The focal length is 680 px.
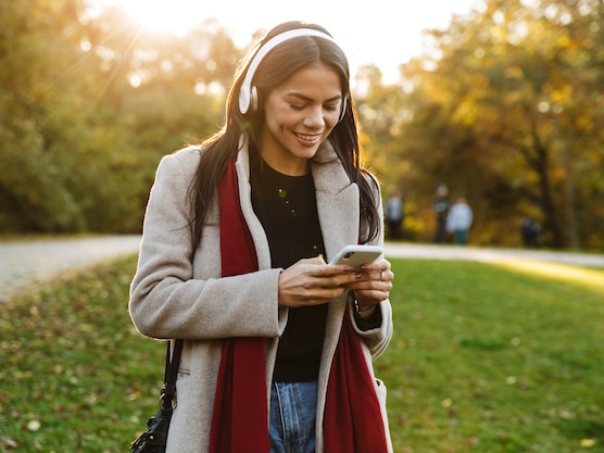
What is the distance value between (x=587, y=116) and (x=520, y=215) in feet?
34.6

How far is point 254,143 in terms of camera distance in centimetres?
223

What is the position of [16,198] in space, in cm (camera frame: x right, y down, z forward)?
(-1001, -99, 2389)

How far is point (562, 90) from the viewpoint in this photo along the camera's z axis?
2205 cm

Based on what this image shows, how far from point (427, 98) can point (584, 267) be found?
661 inches

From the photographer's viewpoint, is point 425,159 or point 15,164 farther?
point 425,159

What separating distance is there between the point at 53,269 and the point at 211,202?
12.0 m

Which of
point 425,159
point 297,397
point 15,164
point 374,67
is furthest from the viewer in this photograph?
point 374,67

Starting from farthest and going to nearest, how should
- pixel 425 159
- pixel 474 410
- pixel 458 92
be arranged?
pixel 425 159 → pixel 458 92 → pixel 474 410

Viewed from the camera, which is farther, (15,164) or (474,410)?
(15,164)

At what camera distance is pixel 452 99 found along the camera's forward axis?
27.7 m

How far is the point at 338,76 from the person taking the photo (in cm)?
209

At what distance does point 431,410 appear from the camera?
6.68m

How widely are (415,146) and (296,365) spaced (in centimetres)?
3154

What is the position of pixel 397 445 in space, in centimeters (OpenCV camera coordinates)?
(81, 187, 580)

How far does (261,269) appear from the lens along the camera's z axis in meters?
2.00

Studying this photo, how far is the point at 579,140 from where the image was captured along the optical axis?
28.7 metres

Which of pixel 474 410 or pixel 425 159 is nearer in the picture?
pixel 474 410

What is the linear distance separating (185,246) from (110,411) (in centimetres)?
451

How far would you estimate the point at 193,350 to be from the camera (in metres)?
2.01

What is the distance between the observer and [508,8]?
1075 centimetres

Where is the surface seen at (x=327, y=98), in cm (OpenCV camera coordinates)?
(8, -39, 208)

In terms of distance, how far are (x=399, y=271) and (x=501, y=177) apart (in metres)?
21.7
